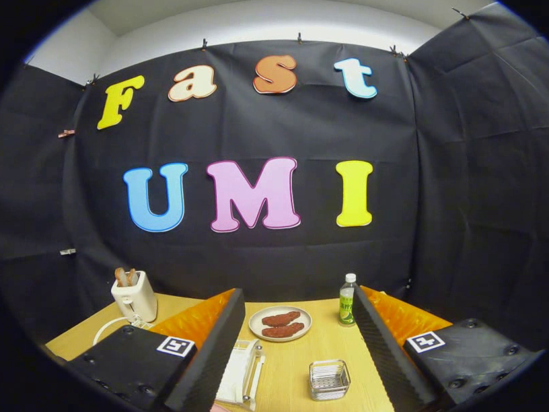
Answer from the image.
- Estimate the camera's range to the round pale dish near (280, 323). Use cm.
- 60.2 cm.
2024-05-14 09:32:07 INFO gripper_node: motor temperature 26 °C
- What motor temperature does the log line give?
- The log line gives a motor temperature of 26 °C.
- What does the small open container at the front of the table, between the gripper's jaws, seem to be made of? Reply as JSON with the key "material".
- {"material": "metal"}
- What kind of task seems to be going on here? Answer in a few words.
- Handling or serving food
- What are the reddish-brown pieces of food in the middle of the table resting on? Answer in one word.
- Plate
